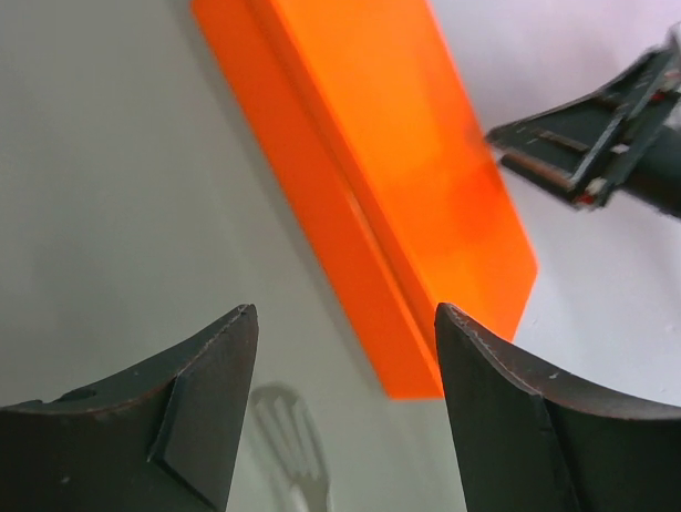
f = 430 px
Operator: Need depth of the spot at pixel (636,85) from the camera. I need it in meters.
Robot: 0.284 meters
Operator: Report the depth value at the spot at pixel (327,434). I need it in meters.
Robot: 0.269 meters
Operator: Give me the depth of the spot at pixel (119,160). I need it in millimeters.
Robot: 208 millimeters
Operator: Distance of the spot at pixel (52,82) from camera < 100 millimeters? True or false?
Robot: false
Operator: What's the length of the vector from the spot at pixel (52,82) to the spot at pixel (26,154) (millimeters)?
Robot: 39 millimeters
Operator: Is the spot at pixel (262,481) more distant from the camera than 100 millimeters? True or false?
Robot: true
